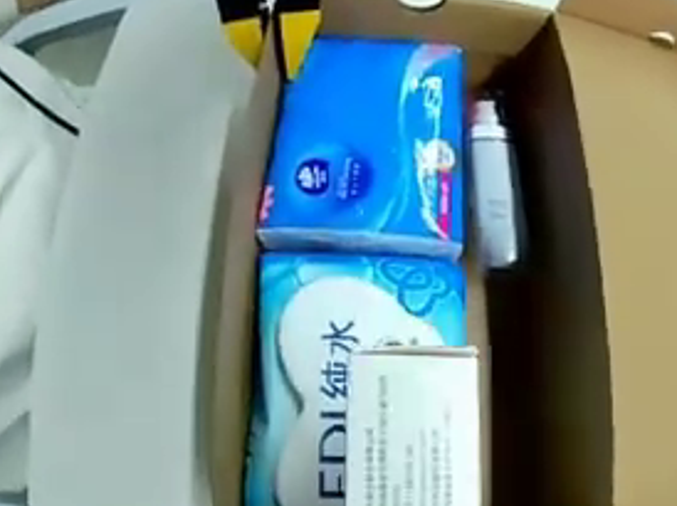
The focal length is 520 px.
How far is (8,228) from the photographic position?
0.938ft

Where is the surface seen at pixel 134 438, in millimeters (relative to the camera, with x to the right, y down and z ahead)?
(-115, 96, 257)

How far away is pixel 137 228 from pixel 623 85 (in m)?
0.292

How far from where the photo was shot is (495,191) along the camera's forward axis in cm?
27.9

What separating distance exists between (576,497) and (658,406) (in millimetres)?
54

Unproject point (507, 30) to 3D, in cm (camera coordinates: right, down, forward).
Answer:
(9.4, -13.5, 27.6)

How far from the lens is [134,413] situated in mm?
263

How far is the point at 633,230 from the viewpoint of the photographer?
20.9cm

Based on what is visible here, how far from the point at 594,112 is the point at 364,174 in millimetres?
120

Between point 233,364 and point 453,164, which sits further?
point 453,164

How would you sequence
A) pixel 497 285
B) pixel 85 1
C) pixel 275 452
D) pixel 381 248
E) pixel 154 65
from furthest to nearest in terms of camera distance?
pixel 85 1 > pixel 154 65 > pixel 497 285 > pixel 381 248 > pixel 275 452

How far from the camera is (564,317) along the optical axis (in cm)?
22.6

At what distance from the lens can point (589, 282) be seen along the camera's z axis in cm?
20.8

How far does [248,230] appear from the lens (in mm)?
235

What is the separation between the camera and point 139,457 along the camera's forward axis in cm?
25.3

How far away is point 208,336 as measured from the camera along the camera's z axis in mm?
280

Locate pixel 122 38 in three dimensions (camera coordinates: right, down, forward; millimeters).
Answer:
(-176, -180, 372)

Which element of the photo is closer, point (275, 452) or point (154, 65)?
point (275, 452)

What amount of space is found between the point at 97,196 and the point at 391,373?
27.8 centimetres

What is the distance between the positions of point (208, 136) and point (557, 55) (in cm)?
21.7

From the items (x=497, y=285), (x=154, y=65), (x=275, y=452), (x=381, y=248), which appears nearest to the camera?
(x=275, y=452)

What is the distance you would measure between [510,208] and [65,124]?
1.016 ft
